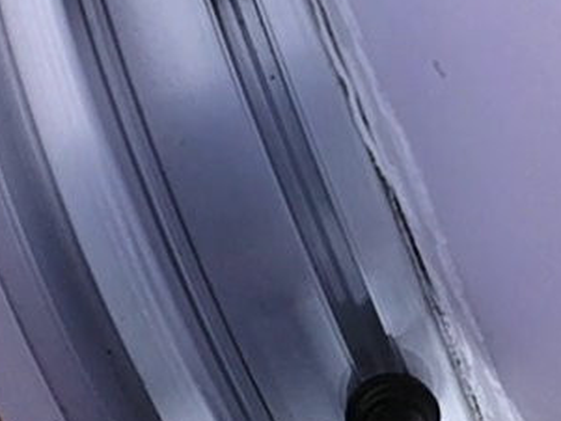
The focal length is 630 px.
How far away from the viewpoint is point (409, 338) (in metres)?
0.128

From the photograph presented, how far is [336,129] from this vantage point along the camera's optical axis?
12.4 centimetres

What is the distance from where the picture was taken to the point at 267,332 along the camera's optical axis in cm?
12.7

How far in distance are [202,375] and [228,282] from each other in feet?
0.095

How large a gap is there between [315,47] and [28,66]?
0.185 ft

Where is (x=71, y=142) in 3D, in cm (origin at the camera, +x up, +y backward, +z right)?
(1.0, -9.4, -3.2)

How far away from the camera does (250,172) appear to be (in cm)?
12.4

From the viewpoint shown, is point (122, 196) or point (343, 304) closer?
point (122, 196)

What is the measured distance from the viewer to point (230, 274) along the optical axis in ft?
0.413

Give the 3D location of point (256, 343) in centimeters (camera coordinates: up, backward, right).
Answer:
(-2.7, -12.7, -0.5)

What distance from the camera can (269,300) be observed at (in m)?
0.127

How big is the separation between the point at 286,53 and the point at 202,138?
0.024m

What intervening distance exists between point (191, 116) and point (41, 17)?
39 millimetres

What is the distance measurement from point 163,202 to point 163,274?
26 millimetres

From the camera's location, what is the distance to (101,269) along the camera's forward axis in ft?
0.314

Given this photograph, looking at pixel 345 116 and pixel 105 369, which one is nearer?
pixel 105 369

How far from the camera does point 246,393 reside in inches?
5.04

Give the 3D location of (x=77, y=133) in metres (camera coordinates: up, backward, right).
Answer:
(0.011, -0.094, -0.031)

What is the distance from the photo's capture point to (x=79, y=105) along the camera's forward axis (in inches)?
3.68

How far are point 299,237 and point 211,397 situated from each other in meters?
0.039

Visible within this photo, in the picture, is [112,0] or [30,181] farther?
[112,0]
